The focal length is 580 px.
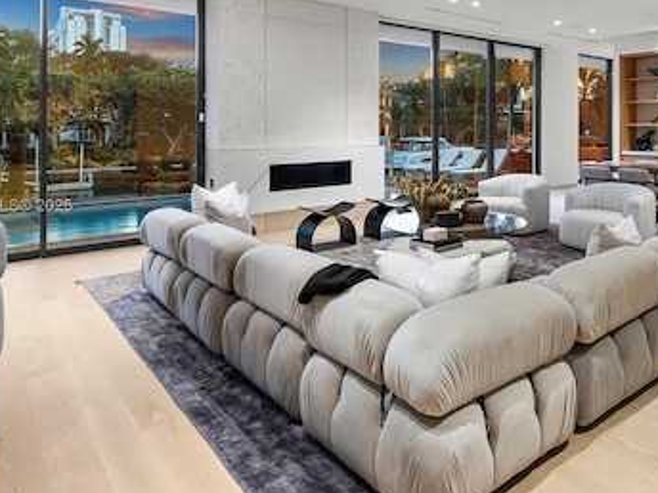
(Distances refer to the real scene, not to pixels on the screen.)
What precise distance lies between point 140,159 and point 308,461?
5596 millimetres

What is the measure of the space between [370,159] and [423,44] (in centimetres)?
249

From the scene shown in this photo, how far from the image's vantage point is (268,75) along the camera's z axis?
7.44 meters

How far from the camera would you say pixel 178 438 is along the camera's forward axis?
2.72m

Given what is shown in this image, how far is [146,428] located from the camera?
9.28 ft

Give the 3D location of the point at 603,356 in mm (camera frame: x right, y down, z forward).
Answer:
(1178, 475, 2338)

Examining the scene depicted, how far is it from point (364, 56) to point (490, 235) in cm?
421

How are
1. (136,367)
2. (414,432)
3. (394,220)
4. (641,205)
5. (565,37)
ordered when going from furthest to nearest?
1. (565,37)
2. (394,220)
3. (641,205)
4. (136,367)
5. (414,432)

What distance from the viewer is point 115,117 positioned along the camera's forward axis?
6.97 meters

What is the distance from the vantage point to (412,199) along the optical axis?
5008 mm

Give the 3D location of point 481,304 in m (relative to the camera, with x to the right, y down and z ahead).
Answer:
(0.55, 0.21, 2.02)

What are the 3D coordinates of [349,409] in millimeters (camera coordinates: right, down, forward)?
(90, 596, 2192)

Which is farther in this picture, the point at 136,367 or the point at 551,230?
the point at 551,230

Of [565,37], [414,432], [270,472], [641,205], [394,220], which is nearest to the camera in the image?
[414,432]

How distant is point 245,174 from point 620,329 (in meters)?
5.61

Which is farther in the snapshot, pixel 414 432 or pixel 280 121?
pixel 280 121

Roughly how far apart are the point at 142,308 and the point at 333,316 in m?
2.67

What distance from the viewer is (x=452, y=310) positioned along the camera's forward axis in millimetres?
1987

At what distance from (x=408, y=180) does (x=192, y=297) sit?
2.19m

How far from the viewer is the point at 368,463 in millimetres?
2088

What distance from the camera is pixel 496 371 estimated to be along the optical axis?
75.4 inches

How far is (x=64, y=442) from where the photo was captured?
9.10 feet
